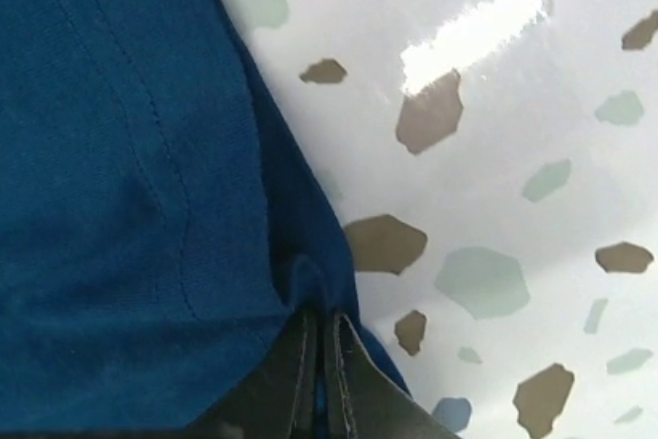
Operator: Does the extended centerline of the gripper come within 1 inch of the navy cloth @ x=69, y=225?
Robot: No
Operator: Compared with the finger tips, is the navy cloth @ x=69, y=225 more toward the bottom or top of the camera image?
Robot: Top
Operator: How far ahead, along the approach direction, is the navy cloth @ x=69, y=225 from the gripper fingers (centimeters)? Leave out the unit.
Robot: 1.4
